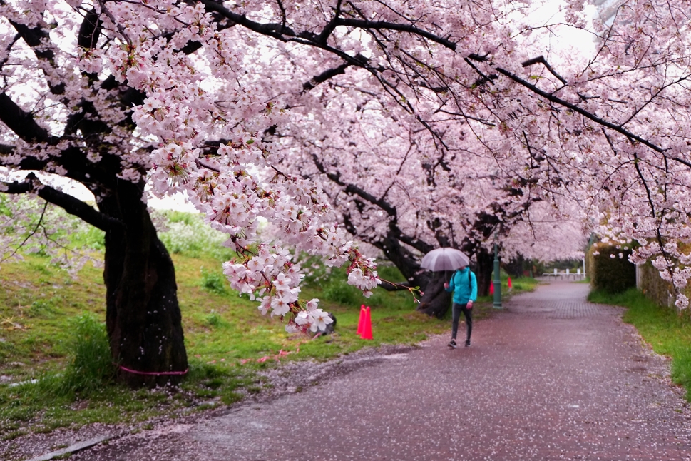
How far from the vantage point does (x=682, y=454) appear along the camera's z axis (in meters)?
5.27

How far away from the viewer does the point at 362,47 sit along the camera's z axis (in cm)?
785

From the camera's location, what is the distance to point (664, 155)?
17.8 ft

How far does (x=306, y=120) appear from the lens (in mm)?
12389

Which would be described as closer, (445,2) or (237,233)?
(237,233)

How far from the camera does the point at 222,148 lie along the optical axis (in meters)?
3.14

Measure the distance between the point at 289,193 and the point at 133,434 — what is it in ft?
13.3

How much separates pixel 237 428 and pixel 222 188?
4518 millimetres

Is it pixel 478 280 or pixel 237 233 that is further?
pixel 478 280

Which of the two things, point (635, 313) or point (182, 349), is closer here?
point (182, 349)

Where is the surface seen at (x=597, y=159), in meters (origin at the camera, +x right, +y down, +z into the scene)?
(2.66, -0.75, 6.49)

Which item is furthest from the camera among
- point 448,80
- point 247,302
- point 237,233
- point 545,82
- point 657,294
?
point 247,302

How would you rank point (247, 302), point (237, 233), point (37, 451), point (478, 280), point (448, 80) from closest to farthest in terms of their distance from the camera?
point (237, 233), point (37, 451), point (448, 80), point (247, 302), point (478, 280)

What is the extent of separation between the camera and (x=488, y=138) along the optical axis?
1042cm

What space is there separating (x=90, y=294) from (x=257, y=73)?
8.74m

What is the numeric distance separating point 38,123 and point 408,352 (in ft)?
24.7

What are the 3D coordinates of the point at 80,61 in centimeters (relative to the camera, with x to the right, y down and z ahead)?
(-195, -125, 450)

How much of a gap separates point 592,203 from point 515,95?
204cm

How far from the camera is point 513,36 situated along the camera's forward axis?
20.6ft

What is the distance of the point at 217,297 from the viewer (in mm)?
18982

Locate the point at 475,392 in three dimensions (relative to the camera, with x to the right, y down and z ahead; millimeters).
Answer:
(1690, 2104, 8024)

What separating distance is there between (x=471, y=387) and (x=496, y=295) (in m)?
14.5

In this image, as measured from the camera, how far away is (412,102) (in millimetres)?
12677
